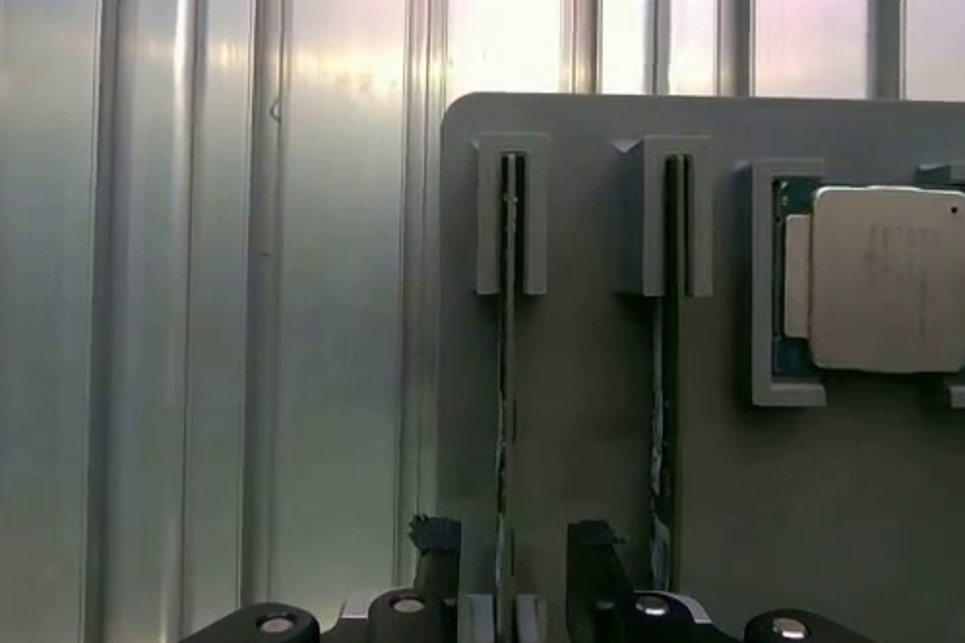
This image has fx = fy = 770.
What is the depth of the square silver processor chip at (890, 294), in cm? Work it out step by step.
Physical span ≈ 4.3 cm
Edge pixels: (888, 373), (893, 189)
Span in pixels = sqrt((893 - 888)^2 + (373 - 189)^2) = 184 px
Depth = focal length * physical span / span in pixels = 770 * 4.3 / 184 = 18.0 cm
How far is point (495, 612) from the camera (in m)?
0.180
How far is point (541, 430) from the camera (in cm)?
18.7
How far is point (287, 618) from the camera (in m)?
0.096
